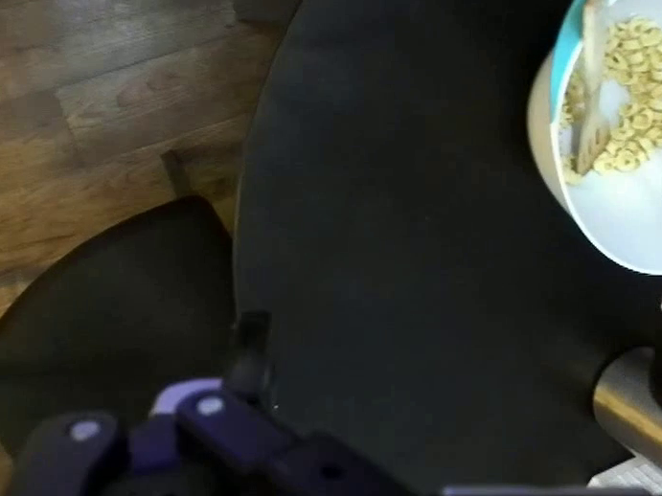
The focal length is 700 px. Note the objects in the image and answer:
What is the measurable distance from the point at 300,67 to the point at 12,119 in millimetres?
1016

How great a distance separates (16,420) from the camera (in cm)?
101.9

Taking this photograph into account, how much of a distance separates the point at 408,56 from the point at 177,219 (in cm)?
50.5

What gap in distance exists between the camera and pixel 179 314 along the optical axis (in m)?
1.04

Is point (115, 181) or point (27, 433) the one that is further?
point (115, 181)

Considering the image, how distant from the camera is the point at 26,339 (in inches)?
40.22

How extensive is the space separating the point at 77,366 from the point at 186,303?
0.598ft

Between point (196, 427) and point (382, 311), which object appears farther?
point (382, 311)

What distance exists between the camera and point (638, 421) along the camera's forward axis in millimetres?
817

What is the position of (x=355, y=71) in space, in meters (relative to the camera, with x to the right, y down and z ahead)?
(0.024, -0.172, 0.691)

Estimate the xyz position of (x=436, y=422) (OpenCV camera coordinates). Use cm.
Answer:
(12.6, 20.9, 82.9)

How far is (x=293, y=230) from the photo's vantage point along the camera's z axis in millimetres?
719

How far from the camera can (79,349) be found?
1024mm

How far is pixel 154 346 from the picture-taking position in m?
1.04

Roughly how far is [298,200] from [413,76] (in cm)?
16.8

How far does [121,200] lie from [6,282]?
305mm

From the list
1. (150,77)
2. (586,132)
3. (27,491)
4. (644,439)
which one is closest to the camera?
(27,491)

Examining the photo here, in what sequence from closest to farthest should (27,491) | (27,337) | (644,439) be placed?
1. (27,491)
2. (644,439)
3. (27,337)

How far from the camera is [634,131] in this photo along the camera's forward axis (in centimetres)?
74.1

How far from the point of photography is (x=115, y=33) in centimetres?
148.9

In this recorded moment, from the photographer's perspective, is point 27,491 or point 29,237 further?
point 29,237

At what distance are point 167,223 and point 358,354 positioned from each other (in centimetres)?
42.8

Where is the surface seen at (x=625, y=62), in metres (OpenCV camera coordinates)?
(0.296, -0.187, 0.714)
